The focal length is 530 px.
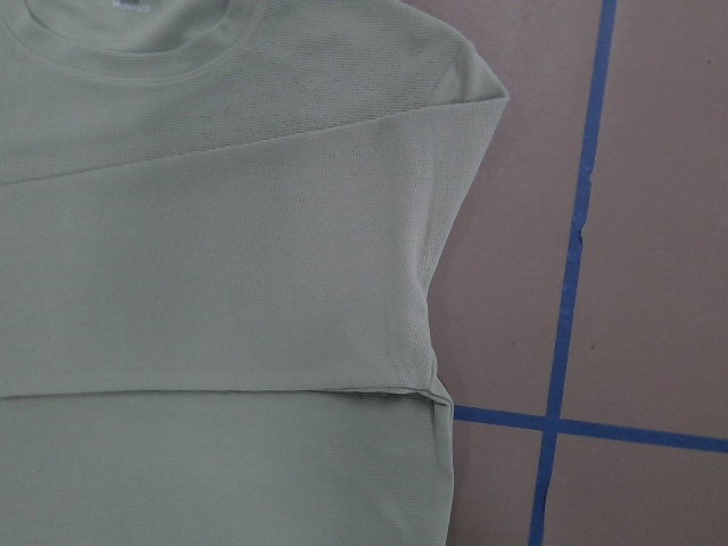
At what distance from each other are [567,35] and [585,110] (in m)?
0.054

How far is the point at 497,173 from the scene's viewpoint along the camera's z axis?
36.5 centimetres

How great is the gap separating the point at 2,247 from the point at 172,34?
0.610ft

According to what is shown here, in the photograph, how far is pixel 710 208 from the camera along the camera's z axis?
1.200 ft

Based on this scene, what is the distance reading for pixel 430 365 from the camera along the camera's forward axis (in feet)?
1.123

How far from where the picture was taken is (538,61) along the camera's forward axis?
0.366 metres

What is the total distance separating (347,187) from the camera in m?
0.363

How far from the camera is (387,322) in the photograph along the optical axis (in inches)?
13.92

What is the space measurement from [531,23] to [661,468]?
0.322 metres

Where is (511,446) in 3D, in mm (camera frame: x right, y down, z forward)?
(100, 121, 362)

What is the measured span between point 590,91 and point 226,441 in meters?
0.348

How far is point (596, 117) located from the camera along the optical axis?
0.366m

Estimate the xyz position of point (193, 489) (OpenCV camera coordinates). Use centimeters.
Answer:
(-11.6, 14.7, 35.5)

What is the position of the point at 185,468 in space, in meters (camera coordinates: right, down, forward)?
(-0.121, 0.133, 0.355)

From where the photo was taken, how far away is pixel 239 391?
0.357m

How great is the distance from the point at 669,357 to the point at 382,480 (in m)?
0.216

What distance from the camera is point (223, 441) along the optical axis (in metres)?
0.355

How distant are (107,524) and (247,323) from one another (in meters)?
0.165
